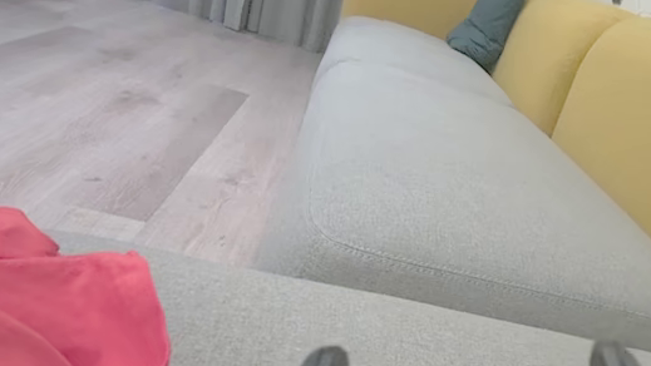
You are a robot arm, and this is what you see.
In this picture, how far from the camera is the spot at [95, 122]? 1.805 m
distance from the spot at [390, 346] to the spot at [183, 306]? 0.129 m
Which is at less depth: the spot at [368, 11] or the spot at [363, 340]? The spot at [363, 340]
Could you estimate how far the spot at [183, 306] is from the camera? 0.393 m
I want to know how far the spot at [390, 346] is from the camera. 0.389 m
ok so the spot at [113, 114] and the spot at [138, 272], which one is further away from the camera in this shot The spot at [113, 114]
